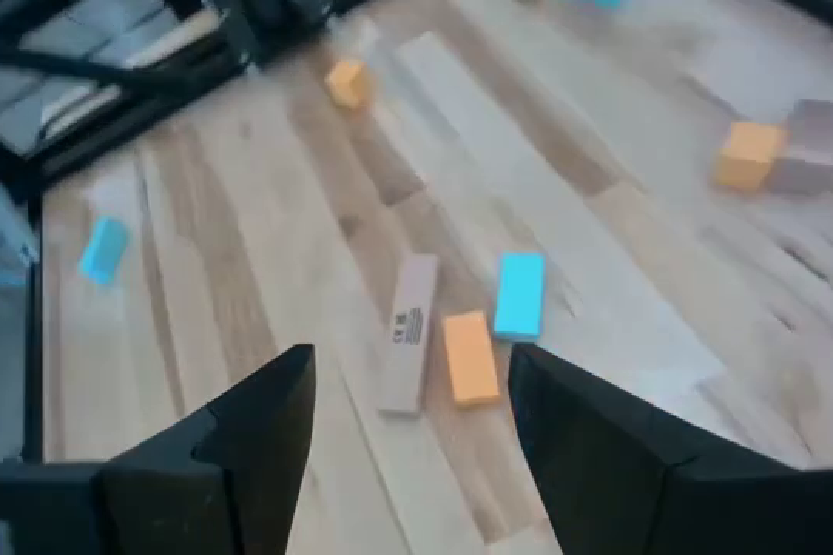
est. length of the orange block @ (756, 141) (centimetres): 4.2
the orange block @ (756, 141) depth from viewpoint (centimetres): 32.4
